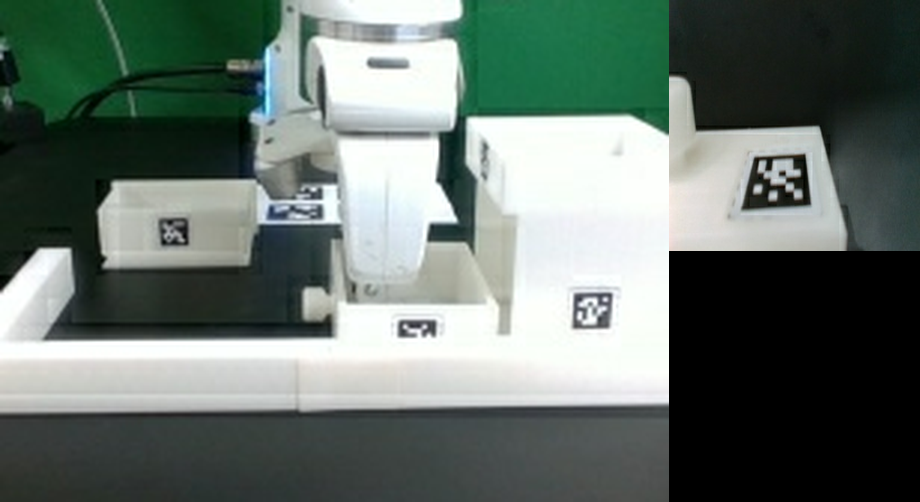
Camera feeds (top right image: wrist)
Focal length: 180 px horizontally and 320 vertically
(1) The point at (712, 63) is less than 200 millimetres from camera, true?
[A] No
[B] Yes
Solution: B
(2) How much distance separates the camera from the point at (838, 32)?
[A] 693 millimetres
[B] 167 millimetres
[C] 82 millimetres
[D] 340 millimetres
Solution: C
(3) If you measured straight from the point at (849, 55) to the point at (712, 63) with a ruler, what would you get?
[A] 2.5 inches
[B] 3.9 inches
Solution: A
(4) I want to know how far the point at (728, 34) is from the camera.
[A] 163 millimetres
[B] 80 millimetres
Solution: B
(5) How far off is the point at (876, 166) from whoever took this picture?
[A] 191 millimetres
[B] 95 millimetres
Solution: B
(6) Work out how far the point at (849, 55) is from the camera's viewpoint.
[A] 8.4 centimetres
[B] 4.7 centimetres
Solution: A
